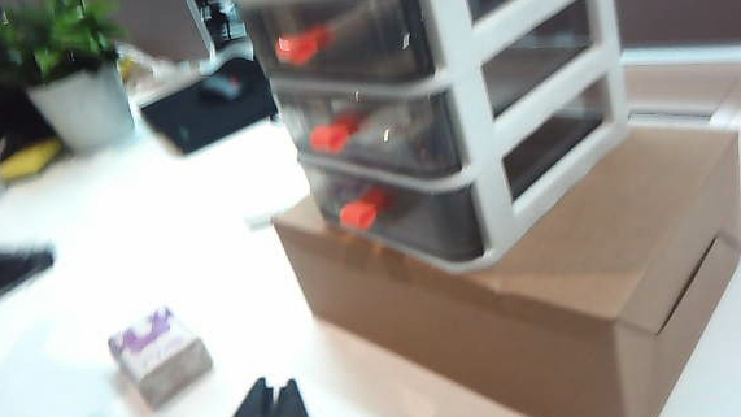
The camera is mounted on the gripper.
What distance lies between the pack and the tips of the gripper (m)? 0.352
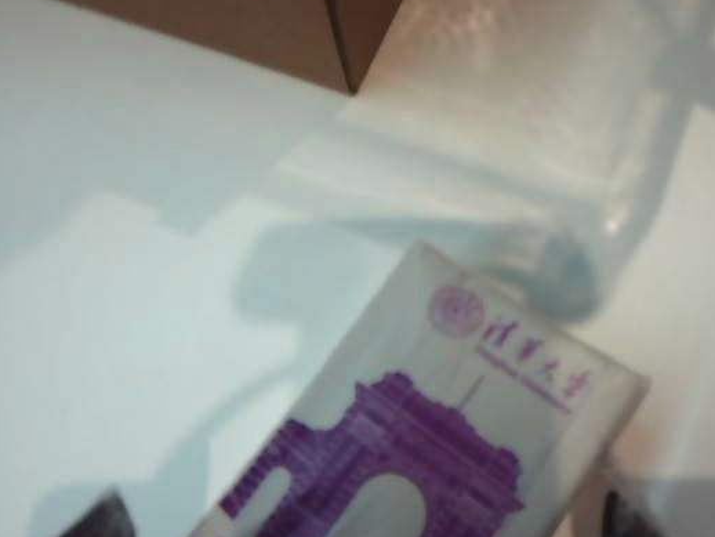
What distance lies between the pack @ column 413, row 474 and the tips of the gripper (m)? 0.011
